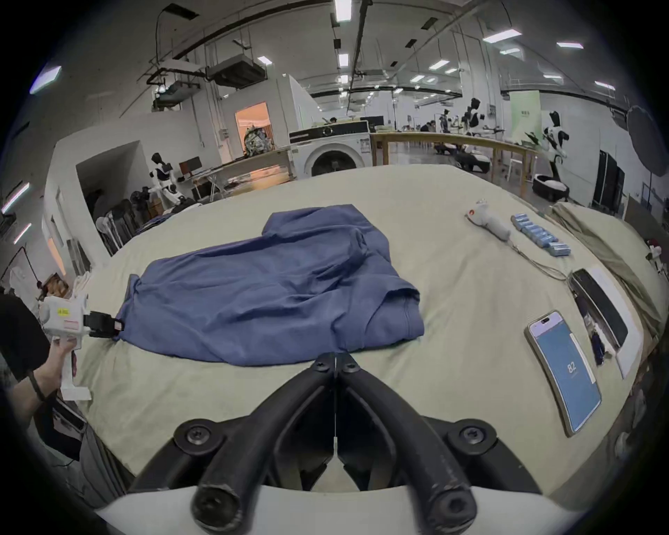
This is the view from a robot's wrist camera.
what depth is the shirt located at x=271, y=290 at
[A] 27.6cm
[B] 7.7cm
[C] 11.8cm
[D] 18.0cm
[A]

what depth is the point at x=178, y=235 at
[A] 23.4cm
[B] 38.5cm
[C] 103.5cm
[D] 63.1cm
[D]

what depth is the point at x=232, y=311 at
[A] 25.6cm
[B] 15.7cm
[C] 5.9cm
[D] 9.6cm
[A]

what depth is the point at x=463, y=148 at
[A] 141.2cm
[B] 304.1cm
[B]

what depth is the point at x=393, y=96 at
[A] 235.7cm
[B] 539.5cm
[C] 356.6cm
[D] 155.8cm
[B]

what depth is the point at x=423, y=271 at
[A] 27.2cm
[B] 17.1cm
[A]

